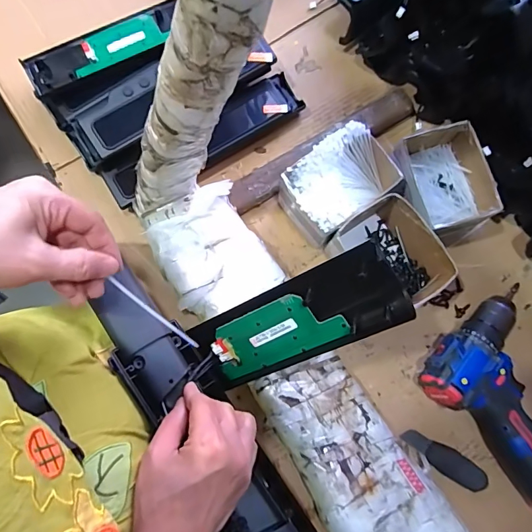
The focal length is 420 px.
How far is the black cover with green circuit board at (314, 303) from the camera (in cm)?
35.8
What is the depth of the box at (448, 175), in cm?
50.7
